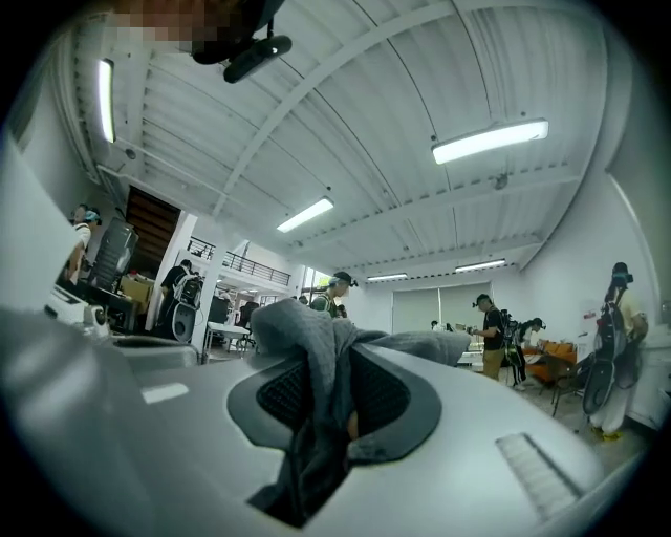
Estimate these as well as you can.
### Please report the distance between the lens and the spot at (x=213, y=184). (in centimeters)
190.2 cm.

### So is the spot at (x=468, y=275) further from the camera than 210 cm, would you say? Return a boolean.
True

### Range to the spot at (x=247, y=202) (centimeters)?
235.0 cm.

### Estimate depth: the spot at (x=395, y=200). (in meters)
2.048 m.

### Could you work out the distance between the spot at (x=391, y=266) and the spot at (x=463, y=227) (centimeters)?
198.4 cm.

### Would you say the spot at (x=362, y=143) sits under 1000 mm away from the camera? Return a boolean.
False

